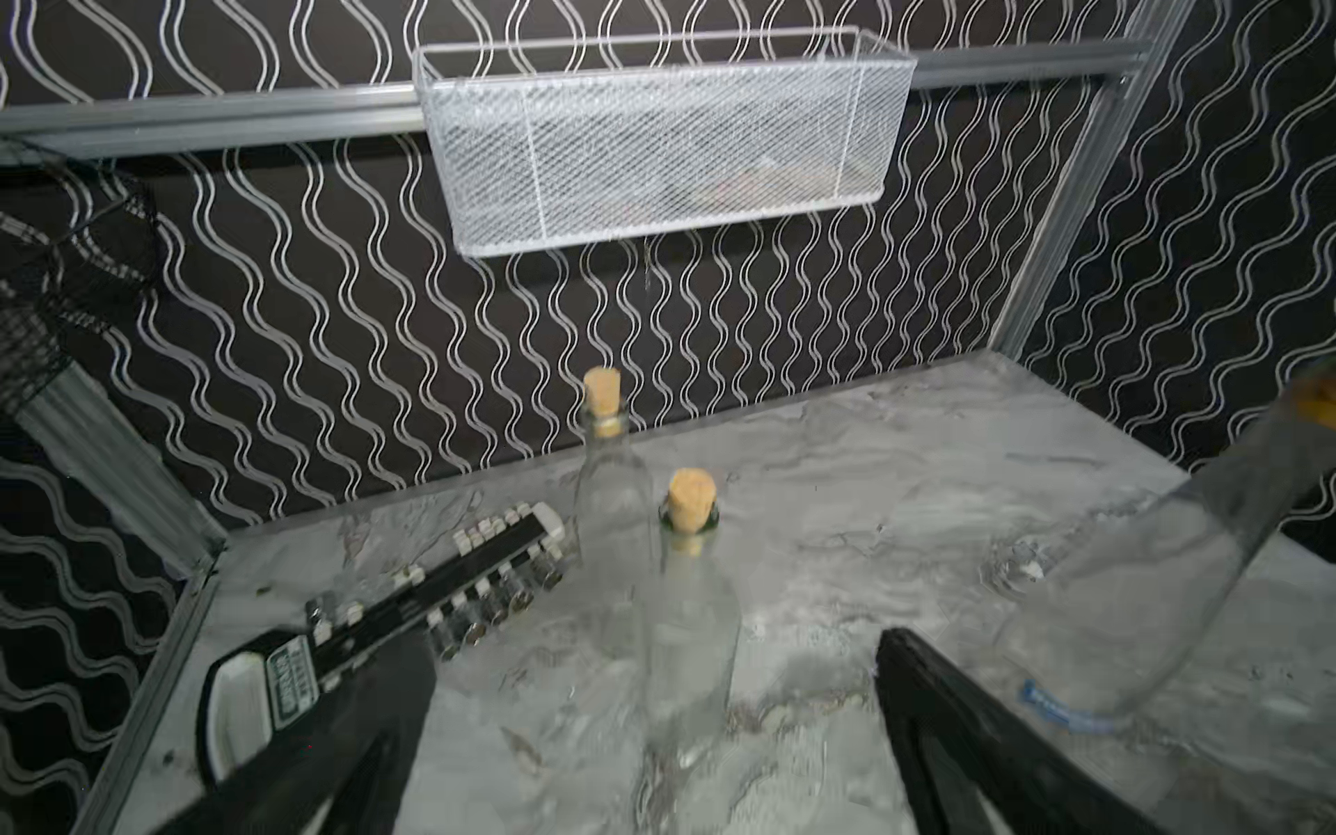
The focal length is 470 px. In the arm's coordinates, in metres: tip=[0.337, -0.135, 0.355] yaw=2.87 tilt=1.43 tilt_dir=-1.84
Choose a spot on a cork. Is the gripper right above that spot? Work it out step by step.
Cork: pixel (693, 491)
Going straight down, the gripper lands: below the image
Error right in the image: about 0.015 m
Error up in the image: about 0.105 m
Image right, in the arm's axes = (cos(yaw), sin(yaw)) = (cos(2.87), sin(2.87)) = (-0.963, 0.268)
Image up, in the arm's axes = (-sin(yaw), cos(yaw)) = (-0.268, -0.963)
Move = error right * image right + error up * image up = 0.015 * (-0.963, 0.268) + 0.105 * (-0.268, -0.963) = (-0.043, -0.097) m
New position = tip + move = (0.337, -0.135) + (-0.043, -0.097) = (0.294, -0.232) m
Length of the move = sqrt((-0.043)^2 + (-0.097)^2) = 0.106 m
Lined up (within 0.02 m)? 0.106 >= 0.02, so no
